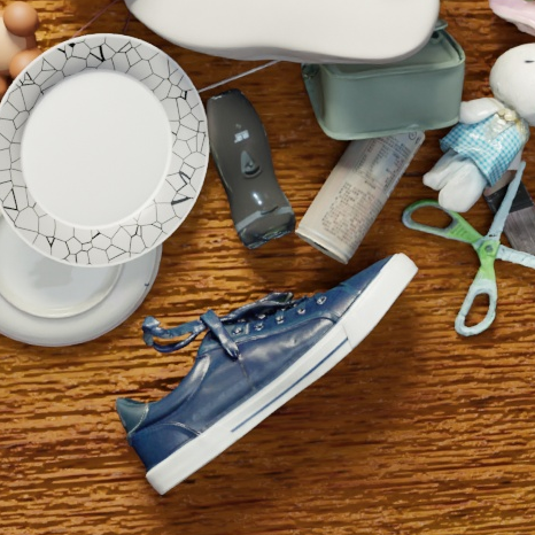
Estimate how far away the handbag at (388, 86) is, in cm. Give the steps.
Edges: (312, 109), (465, 60)
Real size across the line of sight ~ 13.4 cm
Size in pixels = sqrt((465 - 312)**2 + (109 - 60)**2) = 161 px
Focal length ~ 1050 px
Distance = focal length * real size / size in pixels = 1050 * 13.4 / 161 = 87.4 cm
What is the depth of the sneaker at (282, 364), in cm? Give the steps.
Edges: (139, 456), (404, 254)
Real size across the line of sight ~ 28.8 cm
Size in pixels = sqrt((404 - 139)**2 + (456 - 254)**2) = 333 px
Distance = focal length * real size / size in pixels = 1050 * 28.8 / 333 = 90.8 cm
